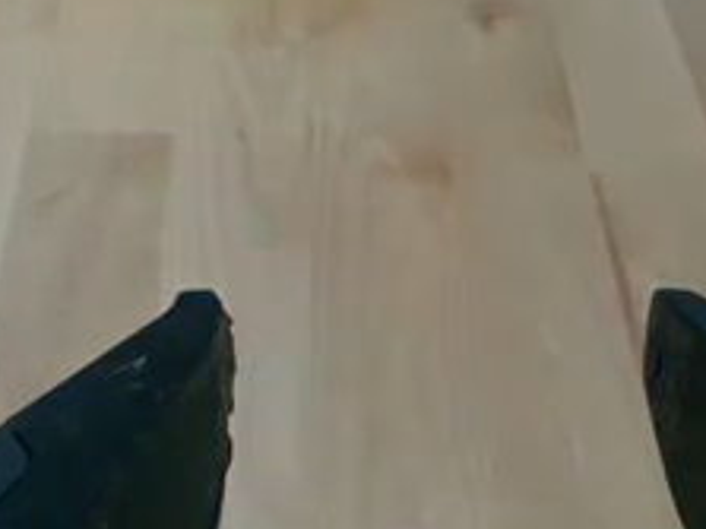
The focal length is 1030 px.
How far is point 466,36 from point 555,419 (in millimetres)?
157

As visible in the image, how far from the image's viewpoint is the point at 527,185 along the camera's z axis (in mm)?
337

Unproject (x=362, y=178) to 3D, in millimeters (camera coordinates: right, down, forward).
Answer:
(3, -28, 335)

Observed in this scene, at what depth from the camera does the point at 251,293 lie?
1.007 ft

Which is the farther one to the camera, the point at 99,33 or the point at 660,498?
the point at 99,33

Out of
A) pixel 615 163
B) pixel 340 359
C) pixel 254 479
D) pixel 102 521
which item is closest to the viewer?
pixel 102 521

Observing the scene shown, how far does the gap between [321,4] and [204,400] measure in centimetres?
31.5

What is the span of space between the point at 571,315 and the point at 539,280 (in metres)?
0.015

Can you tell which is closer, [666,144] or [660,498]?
[660,498]

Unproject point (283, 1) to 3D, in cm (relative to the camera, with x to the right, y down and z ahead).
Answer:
(-2.7, -10.1, 38.5)

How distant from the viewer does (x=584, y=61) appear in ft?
1.227

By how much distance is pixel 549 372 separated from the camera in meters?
0.296

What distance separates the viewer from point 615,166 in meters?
0.344

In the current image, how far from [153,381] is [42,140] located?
274mm

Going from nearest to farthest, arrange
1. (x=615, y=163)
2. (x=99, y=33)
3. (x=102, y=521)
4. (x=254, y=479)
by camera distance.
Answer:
(x=102, y=521)
(x=254, y=479)
(x=615, y=163)
(x=99, y=33)

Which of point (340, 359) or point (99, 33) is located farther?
point (99, 33)

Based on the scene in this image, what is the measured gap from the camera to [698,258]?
1.058ft

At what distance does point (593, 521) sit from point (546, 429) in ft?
0.090

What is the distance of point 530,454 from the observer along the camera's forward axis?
0.922ft

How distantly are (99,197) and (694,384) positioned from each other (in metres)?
0.259

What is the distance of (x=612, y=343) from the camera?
0.993 ft

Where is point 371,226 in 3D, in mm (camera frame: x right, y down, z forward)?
(6, -12, 324)

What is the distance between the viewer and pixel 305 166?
337mm
